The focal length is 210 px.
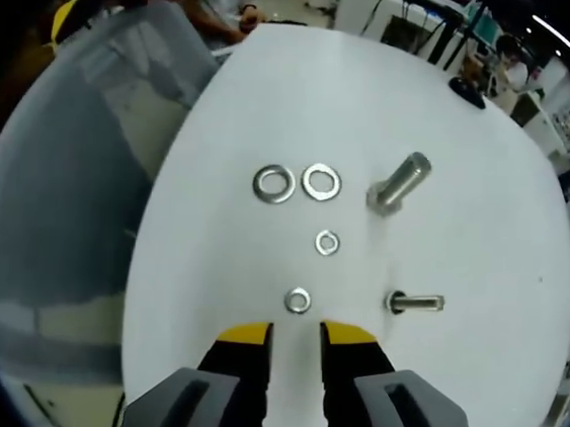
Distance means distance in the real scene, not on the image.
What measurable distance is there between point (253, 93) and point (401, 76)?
0.251 metres

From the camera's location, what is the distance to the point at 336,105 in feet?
0.725

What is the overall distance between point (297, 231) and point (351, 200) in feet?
0.179

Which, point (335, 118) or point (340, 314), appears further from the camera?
point (335, 118)

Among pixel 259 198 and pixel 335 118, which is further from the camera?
pixel 335 118

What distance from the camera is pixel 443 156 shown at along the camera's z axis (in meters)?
0.205

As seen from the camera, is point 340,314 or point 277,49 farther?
point 277,49

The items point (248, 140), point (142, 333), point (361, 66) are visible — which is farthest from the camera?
point (361, 66)

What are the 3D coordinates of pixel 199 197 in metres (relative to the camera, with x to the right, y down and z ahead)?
(-0.073, -0.014, 0.174)

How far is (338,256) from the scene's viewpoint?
15.9 cm

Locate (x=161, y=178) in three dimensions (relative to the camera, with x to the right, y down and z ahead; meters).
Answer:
(-0.119, -0.035, 0.181)

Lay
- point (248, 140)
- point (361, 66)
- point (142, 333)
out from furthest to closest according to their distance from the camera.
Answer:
1. point (361, 66)
2. point (248, 140)
3. point (142, 333)

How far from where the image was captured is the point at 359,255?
15.9cm

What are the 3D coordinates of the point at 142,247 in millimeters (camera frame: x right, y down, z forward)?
(-125, 27, 156)

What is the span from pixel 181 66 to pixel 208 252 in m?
0.261

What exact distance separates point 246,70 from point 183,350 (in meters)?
0.328

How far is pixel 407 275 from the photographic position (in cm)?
15.3

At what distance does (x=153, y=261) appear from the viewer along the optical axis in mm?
152

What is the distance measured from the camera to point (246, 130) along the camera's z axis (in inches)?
7.96

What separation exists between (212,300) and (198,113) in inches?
7.74

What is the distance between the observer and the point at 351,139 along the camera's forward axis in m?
0.202

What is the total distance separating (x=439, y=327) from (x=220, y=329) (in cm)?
18.9

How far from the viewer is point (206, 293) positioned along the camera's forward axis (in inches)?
5.72
